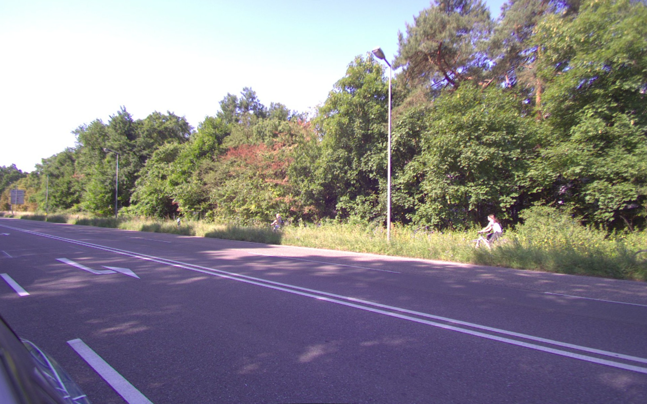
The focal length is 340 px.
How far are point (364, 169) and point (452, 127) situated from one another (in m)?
5.40

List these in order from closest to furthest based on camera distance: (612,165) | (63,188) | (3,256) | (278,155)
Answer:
1. (3,256)
2. (612,165)
3. (278,155)
4. (63,188)

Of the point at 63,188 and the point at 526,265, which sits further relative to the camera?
the point at 63,188

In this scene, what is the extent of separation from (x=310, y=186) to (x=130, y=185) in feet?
117

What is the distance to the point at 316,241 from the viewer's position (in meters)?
14.5

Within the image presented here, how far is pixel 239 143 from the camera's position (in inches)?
1191

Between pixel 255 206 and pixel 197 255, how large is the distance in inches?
506

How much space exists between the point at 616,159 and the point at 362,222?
12.0 metres

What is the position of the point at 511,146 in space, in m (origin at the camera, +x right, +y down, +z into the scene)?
(9.11, -2.51, 15.91)

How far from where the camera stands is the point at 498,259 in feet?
32.1

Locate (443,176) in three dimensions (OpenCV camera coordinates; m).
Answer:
(6.15, -1.17, 16.46)

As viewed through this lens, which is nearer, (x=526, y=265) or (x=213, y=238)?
(x=526, y=265)

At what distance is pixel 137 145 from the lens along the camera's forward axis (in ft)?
152

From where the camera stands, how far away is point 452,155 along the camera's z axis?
15.8 metres

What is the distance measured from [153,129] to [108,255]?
42186 millimetres

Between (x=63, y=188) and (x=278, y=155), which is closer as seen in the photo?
(x=278, y=155)

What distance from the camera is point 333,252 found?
12.9 meters

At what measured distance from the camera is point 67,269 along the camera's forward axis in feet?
27.2

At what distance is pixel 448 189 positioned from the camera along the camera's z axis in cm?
1605

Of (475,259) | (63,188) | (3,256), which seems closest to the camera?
(475,259)

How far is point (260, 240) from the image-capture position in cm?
1683

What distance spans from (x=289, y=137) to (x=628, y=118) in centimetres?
2052

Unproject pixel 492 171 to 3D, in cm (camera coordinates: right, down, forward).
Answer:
(835, -138, 1617)
